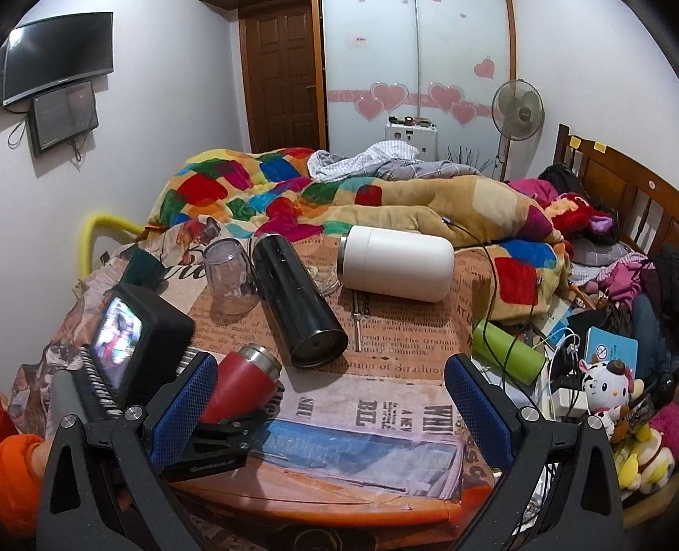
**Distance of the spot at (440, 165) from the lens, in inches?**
Its depth is about 29.6 in.

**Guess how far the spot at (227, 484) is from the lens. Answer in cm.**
Maybe 17.9 cm.

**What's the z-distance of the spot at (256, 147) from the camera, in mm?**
Depth: 2657 mm.

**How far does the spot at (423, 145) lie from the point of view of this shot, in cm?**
I'd estimate 160.6 cm.

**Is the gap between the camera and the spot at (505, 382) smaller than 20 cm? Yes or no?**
No.

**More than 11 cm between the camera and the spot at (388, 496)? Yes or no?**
Yes.

